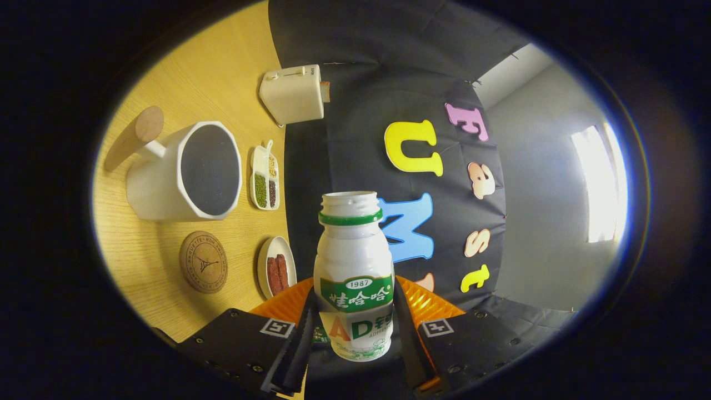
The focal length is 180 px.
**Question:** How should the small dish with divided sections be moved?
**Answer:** Keep it level so nothing spills

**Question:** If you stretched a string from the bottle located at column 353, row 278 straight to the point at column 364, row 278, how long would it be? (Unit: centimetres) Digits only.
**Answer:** 0.6

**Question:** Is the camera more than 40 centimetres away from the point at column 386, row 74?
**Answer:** yes

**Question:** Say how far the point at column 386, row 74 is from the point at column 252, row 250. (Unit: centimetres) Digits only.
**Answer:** 129.6

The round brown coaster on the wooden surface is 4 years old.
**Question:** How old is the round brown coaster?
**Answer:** 4 years old

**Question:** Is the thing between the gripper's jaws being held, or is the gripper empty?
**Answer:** The gripper is holding a white and green bottle between its jaws.

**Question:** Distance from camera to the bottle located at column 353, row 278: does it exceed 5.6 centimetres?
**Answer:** yes

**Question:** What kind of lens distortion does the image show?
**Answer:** Strong fisheye distortion with dark edges

